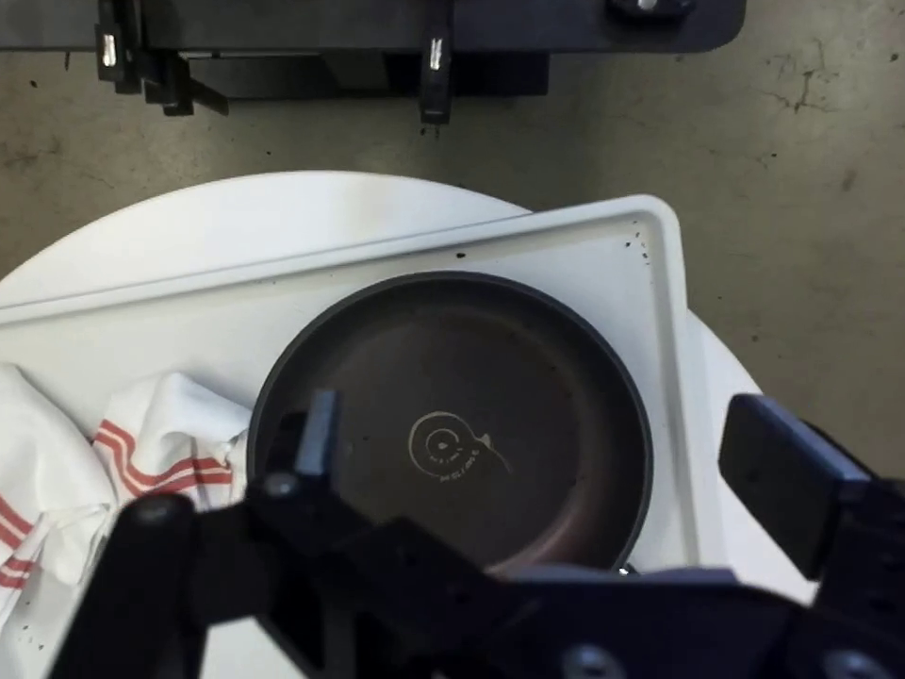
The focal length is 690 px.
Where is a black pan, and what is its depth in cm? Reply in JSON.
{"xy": [437, 358], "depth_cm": 57.2}
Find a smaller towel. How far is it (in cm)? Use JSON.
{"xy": [173, 416], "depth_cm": 51.5}
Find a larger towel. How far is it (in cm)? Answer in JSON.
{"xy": [13, 452], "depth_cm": 56.7}
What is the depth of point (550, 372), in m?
0.57
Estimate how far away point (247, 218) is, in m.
0.56
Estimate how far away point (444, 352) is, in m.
0.57
